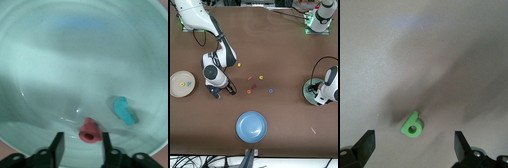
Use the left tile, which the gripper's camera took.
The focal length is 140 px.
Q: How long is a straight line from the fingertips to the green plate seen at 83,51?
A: The gap is 4.0 in.
